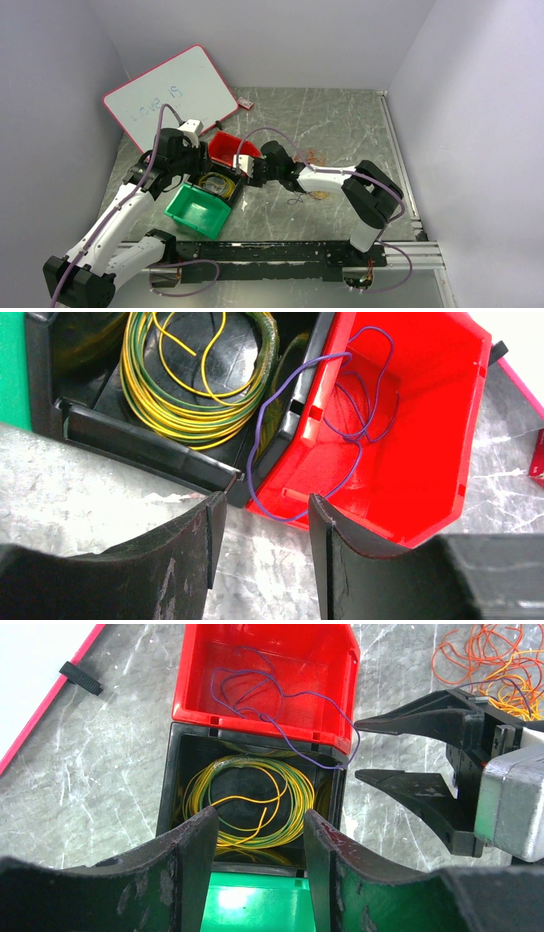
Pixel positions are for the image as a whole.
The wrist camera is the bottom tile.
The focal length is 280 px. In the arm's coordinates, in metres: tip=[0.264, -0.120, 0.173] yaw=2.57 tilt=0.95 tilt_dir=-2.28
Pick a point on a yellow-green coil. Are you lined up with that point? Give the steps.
Yellow-green coil: at (257, 797)
Going straight down, the gripper lands at: (238, 801)
Offset right in the picture ≈ 0.022 m
Offset up in the picture ≈ 0.005 m
Picture right, in the arm's axes = (cos(yaw), sin(yaw)) = (cos(2.57), sin(2.57)) = (-0.841, 0.541)
Picture up, in the arm's axes = (-sin(yaw), cos(yaw)) = (-0.541, -0.841)
Move = offset right · picture right + offset up · picture up = 0.022 · (-0.841, 0.541) + 0.005 · (-0.541, -0.841) = (-0.021, 0.008) m
Target = tip + move = (0.264, -0.120) + (-0.021, 0.008) = (0.243, -0.112) m
Length of the move = √((-0.021)² + 0.008²) = 0.022 m
Lined up (within 0.02 m)? 0.022 ≥ 0.02, so no
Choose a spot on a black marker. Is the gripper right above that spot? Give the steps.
Black marker: at (80, 678)
Going straight down, the gripper lands at: (238, 801)
Offset right in the picture ≈ -0.150 m
Offset up in the picture ≈ 0.113 m
Picture right, in the arm's axes = (cos(yaw), sin(yaw)) = (cos(2.57), sin(2.57)) = (-0.841, 0.541)
Picture up, in the arm's axes = (-sin(yaw), cos(yaw)) = (-0.541, -0.841)
Move = offset right · picture right + offset up · picture up = -0.150 · (-0.841, 0.541) + 0.113 · (-0.541, -0.841) = (0.065, -0.176) m
Target = tip + move = (0.264, -0.120) + (0.065, -0.176) = (0.329, -0.296) m
Length of the move = √(0.065² + (-0.176)²) = 0.188 m
Lined up (within 0.02 m)? 0.188 ≥ 0.02, so no
